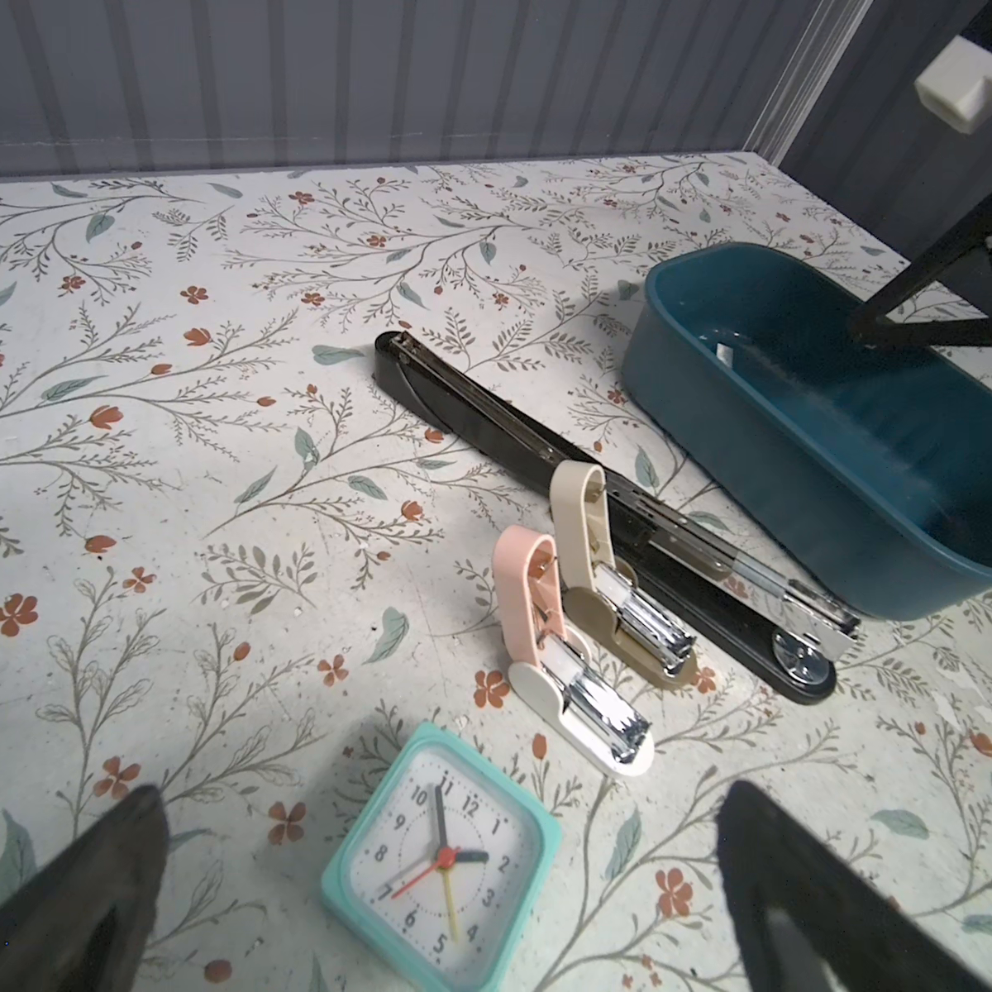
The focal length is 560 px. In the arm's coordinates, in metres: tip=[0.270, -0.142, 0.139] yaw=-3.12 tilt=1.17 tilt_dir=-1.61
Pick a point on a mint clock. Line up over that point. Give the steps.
Mint clock: pixel (441, 866)
Where the gripper would land: (385, 901)
Gap right in the image ≈ 0.018 m
Gap up in the image ≈ 0.010 m
Image right, in the arm's axes = (cos(yaw), sin(yaw)) = (cos(-3.12), sin(-3.12)) = (-1.000, -0.022)
Image up, in the arm's axes = (-sin(yaw), cos(yaw)) = (0.022, -1.000)
Move = gap right × image right + gap up × image up = 0.018 × (-1.000, -0.022) + 0.010 × (0.022, -1.000) = (-0.018, -0.010) m
Goal = tip + move = (0.270, -0.142) + (-0.018, -0.010) = (0.252, -0.152) m
Distance to move = √((-0.018)² + (-0.010)²) = 0.021 m
Lined up to begin with (within 0.02 m)? 0.021 ≥ 0.02, so no
